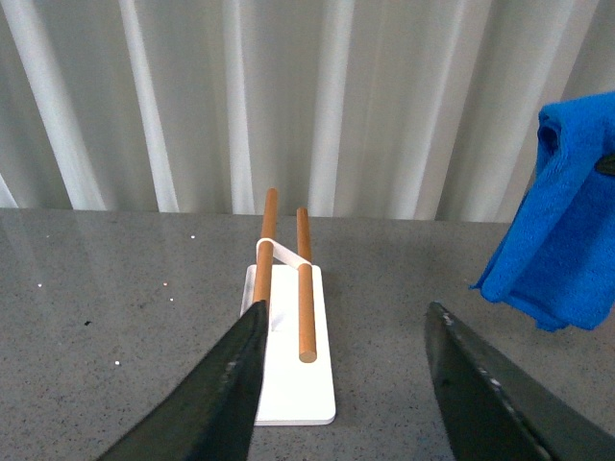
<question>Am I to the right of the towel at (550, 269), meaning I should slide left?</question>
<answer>Nope</answer>
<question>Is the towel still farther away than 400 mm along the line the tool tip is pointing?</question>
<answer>Nope</answer>
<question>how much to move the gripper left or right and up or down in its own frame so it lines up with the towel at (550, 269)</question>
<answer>219 mm to the right, then 135 mm down</answer>
